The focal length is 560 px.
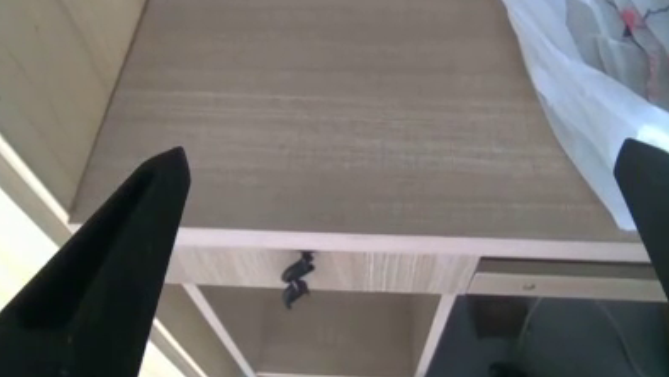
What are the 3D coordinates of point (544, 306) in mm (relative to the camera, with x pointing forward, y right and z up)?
(1121, 425, -239)

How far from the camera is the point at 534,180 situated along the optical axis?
43.4 centimetres

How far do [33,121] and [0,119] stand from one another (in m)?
0.033

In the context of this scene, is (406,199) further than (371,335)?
No

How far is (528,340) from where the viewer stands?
1077 mm

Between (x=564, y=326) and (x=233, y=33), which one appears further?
(x=564, y=326)

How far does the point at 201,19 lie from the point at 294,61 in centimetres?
10.8

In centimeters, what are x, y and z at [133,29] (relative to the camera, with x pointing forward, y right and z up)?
(52.6, -18.6, 14.7)

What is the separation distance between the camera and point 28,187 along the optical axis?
38.3cm

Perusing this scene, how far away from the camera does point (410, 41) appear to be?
522 millimetres

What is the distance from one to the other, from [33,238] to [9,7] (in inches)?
6.46

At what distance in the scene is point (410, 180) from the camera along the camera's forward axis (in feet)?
1.431

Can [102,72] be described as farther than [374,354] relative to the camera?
No

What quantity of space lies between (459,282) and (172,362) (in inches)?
15.17

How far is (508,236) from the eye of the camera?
0.406m

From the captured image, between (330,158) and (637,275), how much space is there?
29.9 cm

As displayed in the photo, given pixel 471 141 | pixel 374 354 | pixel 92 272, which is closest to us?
pixel 92 272

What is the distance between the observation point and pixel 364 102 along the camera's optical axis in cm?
48.1

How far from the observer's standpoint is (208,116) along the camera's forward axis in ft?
1.559

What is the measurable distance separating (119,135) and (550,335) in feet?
3.020

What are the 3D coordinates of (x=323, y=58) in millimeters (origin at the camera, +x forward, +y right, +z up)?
(510, -9, 117)

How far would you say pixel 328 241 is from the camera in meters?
0.418

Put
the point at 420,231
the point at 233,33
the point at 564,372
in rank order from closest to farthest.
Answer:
1. the point at 420,231
2. the point at 233,33
3. the point at 564,372
